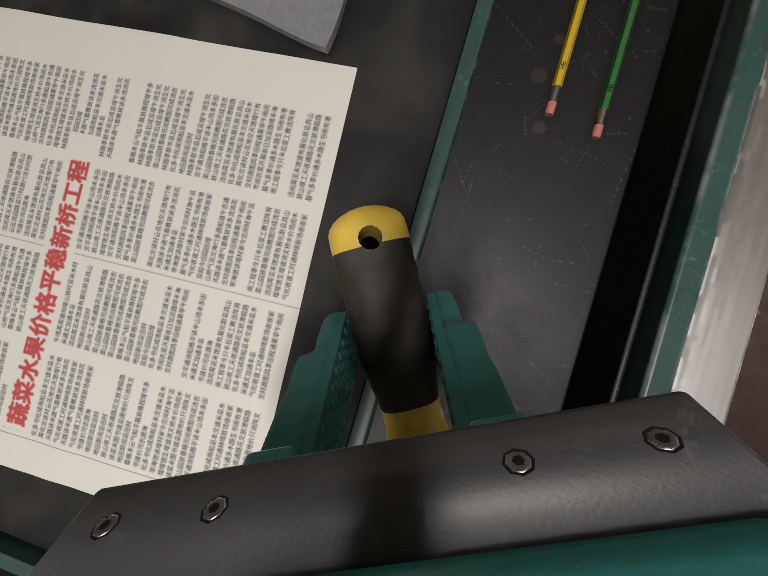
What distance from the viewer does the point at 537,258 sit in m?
0.288

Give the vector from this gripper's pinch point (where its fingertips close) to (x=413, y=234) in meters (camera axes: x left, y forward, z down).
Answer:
(-0.012, 0.028, -0.042)

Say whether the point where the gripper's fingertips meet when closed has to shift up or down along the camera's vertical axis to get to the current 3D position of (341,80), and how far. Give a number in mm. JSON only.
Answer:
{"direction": "up", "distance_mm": 130}

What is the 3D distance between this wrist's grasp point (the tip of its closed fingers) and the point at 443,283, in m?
0.151

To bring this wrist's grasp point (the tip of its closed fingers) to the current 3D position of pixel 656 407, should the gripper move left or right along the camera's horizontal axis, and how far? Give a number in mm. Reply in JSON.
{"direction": "right", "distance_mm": 40}

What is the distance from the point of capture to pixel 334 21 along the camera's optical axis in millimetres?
193

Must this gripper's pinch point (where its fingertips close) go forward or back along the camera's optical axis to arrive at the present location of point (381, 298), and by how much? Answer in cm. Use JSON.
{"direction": "back", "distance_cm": 2.2}

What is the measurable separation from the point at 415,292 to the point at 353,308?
24 millimetres

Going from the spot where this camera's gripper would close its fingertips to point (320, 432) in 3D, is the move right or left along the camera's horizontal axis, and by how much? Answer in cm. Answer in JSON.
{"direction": "left", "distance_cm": 2.0}

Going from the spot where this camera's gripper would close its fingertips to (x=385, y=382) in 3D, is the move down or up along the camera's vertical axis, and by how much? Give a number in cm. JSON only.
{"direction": "down", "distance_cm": 2.1}

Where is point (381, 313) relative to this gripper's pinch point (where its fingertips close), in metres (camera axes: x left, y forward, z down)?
(0.004, -0.022, -0.005)

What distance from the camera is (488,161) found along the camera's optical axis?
0.294 meters

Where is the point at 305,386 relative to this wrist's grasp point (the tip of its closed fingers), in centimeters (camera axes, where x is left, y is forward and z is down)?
(2.7, -4.6, 1.5)

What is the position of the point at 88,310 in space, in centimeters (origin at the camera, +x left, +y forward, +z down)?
(17.3, 20.7, 1.3)

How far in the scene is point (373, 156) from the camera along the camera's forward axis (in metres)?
0.194

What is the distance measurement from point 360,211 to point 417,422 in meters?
0.083

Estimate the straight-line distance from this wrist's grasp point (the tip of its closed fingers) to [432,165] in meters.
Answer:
0.085

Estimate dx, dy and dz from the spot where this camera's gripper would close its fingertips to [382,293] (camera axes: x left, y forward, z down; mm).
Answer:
(4, -22, -13)

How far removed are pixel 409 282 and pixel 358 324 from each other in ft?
0.082

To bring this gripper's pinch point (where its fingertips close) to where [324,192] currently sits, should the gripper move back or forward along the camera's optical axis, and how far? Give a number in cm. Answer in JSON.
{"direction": "forward", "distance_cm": 4.3}
